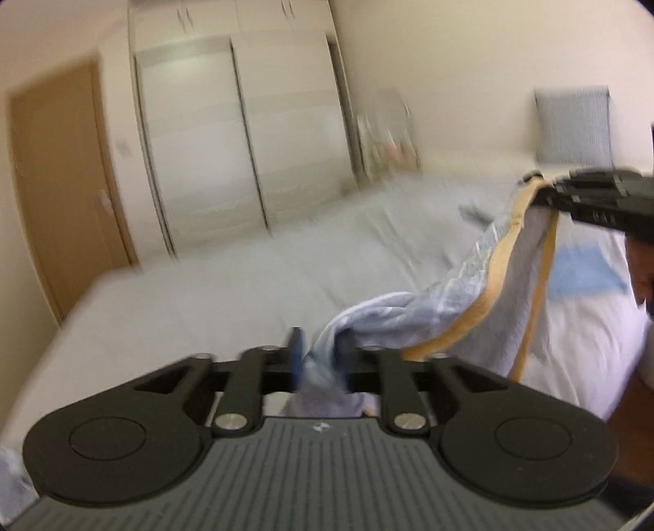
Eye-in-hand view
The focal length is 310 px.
<question>Check: pixel (175, 436) nearer than 2 cm to camera?</question>
<answer>nope</answer>
<question>Check: pixel (238, 479) nearer than 2 cm to camera?</question>
<answer>nope</answer>
<question>Check: pixel (220, 122) nearer than 83 cm to camera?</question>
<answer>nope</answer>
<question>Check: pixel (444, 257) nearer than 50 cm to camera?</question>
<answer>nope</answer>
<question>Check: pixel (159, 32) nearer than 300 cm to camera?</question>
<answer>yep</answer>
<question>Check: pixel (484, 173) nearer than 340 cm to camera?</question>
<answer>yep</answer>
<question>Find the depth of pixel (439, 367).</question>
<answer>8.5 cm</answer>
<question>Pixel (484, 173) to pixel (444, 257), how far?</question>
<answer>90.5 cm</answer>
